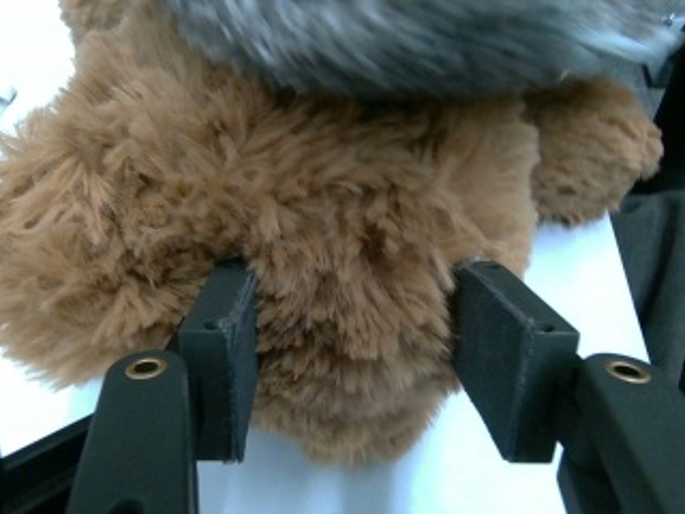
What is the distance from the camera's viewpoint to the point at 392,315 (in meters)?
0.086

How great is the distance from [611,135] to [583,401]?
0.137 metres

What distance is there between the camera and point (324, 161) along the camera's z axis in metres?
0.085

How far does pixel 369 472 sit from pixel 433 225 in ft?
0.349

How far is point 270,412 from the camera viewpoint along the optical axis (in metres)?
0.096

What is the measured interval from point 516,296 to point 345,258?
3.0cm

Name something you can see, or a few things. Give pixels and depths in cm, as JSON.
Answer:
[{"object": "teddy bear", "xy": [311, 215], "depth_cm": 8.5}]

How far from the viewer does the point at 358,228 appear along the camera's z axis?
85 mm

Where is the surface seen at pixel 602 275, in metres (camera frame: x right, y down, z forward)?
(0.103, 0.007, 0.191)

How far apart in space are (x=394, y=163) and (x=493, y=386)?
0.043 meters

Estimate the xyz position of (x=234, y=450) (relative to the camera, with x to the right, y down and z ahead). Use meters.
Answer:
(-0.017, 0.031, 0.073)

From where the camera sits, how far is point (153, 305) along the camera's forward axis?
8.8 cm

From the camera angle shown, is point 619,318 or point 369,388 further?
point 619,318

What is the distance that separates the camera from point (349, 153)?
0.086 metres

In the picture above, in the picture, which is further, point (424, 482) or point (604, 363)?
point (424, 482)

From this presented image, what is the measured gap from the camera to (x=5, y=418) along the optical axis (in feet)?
0.555

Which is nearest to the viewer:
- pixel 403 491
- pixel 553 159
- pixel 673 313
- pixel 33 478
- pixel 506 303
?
pixel 33 478

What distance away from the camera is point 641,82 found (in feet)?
3.770
